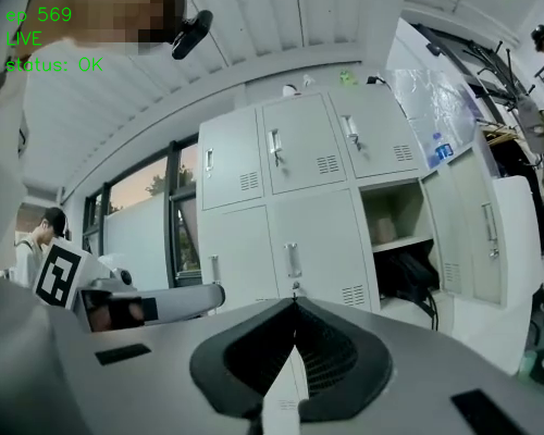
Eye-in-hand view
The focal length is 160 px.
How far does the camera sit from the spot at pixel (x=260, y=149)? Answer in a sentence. From the viewpoint of this photo, the spot at pixel (x=260, y=149) is 60.7 centimetres away.
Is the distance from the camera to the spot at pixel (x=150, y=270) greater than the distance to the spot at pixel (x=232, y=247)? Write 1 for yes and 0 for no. 1
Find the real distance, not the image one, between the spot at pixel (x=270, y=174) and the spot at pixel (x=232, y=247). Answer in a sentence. Going straight from the spot at pixel (x=270, y=174) to the spot at pixel (x=232, y=247) covers 29.0 centimetres.
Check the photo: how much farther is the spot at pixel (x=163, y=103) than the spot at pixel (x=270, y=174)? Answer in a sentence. The spot at pixel (x=163, y=103) is farther from the camera than the spot at pixel (x=270, y=174) by 84.4 centimetres.
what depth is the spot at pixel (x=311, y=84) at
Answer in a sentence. The spot at pixel (x=311, y=84) is at a depth of 66.8 centimetres.
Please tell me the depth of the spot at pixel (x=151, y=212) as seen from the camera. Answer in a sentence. The distance between the lens and the spot at pixel (x=151, y=212) is 172.0 centimetres.
